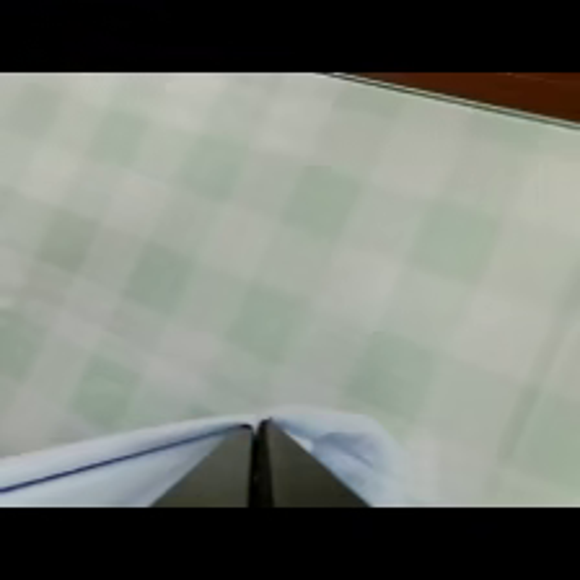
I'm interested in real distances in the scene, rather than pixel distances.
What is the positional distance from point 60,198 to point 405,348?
0.249 metres

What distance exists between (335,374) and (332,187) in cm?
10.8

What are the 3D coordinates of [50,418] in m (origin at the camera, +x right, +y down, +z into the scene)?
(-0.127, 0.060, 0.374)

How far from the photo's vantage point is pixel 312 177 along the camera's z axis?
13.58 inches

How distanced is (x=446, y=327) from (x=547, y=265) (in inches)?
2.24

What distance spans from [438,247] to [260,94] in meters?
0.152

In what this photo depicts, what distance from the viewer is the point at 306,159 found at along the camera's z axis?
34.9cm

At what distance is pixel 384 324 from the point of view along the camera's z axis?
1.014 feet

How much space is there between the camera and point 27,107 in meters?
0.434

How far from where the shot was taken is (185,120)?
38.7 cm

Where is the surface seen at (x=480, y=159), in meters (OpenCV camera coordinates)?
(0.123, -0.088, 0.319)

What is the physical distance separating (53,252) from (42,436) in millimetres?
119

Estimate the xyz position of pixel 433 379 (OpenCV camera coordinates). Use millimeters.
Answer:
(91, 28, 296)

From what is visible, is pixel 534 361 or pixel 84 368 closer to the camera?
pixel 534 361

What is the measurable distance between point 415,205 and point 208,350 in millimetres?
140

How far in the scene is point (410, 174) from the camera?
1.075ft

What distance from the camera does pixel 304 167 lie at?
0.348 metres

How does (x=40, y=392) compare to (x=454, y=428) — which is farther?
(x=40, y=392)

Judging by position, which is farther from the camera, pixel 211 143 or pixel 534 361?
pixel 211 143

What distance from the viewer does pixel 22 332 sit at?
1.277ft

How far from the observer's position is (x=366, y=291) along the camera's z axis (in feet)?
1.040
